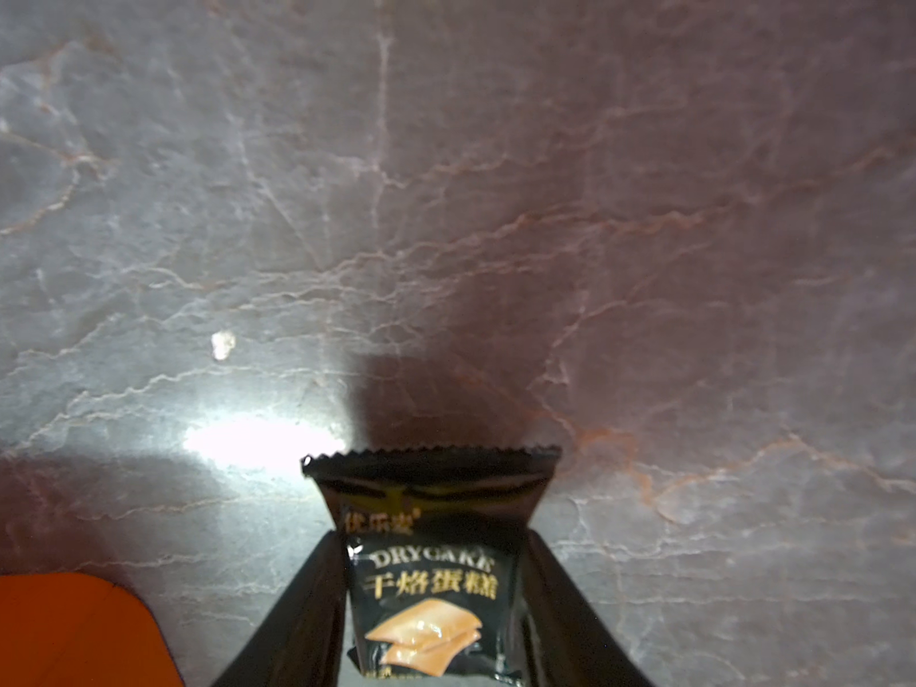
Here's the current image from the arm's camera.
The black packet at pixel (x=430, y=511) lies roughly 1.5 centimetres from the fingertips.
